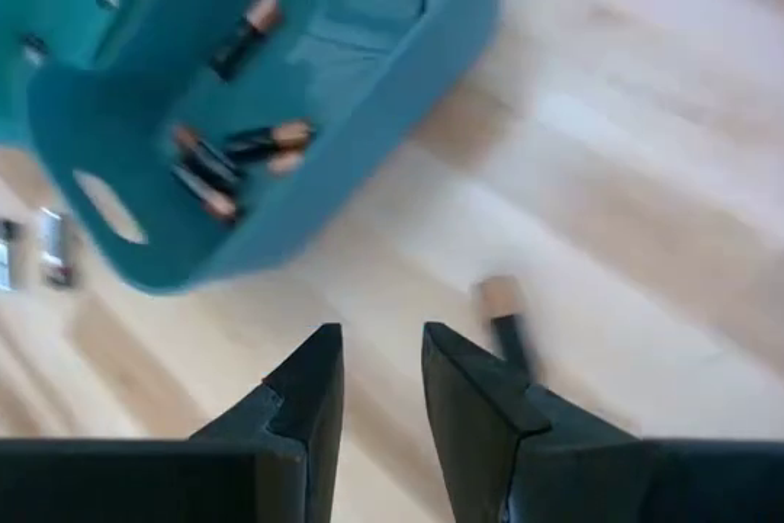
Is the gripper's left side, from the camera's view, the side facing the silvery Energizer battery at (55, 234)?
yes
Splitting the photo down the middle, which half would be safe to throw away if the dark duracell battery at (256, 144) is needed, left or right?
right
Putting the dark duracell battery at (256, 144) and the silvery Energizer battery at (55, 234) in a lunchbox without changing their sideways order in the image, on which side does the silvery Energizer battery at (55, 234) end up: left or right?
left
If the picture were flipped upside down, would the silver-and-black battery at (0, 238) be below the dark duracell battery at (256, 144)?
no
